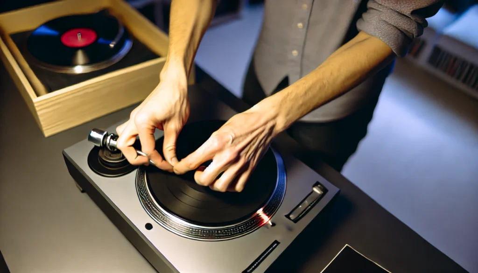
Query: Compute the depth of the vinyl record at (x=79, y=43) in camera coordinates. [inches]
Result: It's 56.8 in away.
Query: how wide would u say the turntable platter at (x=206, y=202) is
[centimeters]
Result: Close to 32.1 cm.
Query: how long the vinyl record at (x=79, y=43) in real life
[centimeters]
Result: close to 29.4 cm
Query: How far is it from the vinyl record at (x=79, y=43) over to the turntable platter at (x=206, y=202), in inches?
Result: roughly 25.3 in
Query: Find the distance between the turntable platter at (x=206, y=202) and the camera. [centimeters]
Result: The depth is 112.4 cm.
